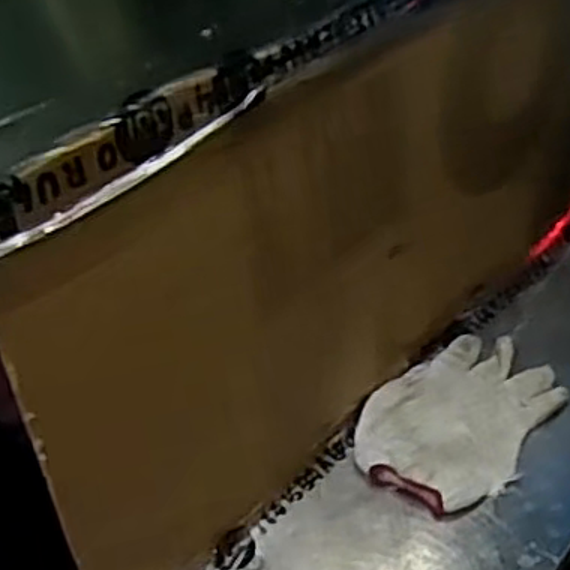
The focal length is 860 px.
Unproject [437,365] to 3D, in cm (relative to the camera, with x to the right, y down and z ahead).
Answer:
(13.5, 7.1, 75.2)

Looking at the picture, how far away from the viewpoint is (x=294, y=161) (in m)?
0.526

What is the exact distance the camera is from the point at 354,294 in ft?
2.161

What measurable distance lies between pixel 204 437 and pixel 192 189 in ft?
0.609

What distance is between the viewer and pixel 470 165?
0.716m

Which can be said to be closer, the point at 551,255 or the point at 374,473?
the point at 374,473

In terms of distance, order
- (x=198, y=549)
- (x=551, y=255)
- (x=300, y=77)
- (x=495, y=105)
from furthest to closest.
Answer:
(x=551, y=255) → (x=495, y=105) → (x=198, y=549) → (x=300, y=77)

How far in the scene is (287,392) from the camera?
0.639 metres

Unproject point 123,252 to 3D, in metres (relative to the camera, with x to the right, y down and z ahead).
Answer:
(-0.078, -0.015, 0.437)

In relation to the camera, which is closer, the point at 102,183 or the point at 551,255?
the point at 102,183

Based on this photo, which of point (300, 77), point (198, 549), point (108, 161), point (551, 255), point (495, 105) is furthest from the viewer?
point (551, 255)

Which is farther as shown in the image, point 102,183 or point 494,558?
point 494,558

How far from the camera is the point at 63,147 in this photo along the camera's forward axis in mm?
389

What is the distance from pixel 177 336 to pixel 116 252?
7.9 cm

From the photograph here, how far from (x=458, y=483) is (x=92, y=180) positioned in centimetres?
41.0

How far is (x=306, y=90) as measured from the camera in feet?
1.656

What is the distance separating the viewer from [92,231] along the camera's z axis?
0.418 meters

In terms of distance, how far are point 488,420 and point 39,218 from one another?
1.498 feet

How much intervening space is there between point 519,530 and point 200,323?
0.329 metres

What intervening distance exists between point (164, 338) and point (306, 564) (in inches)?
9.81

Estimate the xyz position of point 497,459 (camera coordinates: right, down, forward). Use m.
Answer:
(0.178, 0.147, 0.699)

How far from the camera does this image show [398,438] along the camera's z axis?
710mm

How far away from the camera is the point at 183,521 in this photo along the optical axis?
23.46 inches
